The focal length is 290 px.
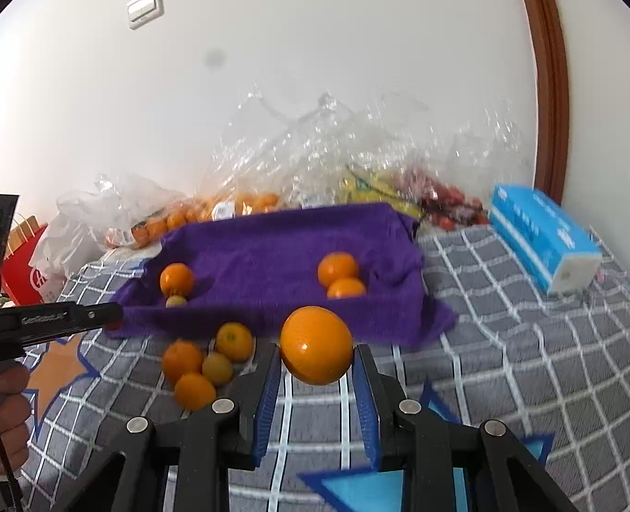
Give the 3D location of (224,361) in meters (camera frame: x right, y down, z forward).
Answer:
(-0.075, 0.086, 0.217)

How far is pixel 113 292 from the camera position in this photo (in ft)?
1.21

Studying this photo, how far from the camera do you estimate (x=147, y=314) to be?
26.2 cm

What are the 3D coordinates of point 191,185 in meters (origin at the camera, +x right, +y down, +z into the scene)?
(-0.265, -0.156, 0.567)

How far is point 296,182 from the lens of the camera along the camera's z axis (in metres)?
0.47

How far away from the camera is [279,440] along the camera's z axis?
6.61 inches

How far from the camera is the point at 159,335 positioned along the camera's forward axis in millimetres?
270

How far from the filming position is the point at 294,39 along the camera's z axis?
408 millimetres

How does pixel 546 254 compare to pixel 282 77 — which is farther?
pixel 282 77

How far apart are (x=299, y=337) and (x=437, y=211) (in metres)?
0.35

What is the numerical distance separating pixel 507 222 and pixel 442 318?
0.580 ft

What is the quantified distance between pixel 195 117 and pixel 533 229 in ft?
1.94

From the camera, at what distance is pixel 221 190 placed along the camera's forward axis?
500 millimetres

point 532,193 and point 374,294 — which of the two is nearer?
point 374,294

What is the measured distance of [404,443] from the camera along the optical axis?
0.06m

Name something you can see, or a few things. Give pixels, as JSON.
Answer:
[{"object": "white light switch", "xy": [145, 8]}]

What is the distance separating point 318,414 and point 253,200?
1.242 feet

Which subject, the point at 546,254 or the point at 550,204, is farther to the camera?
the point at 550,204
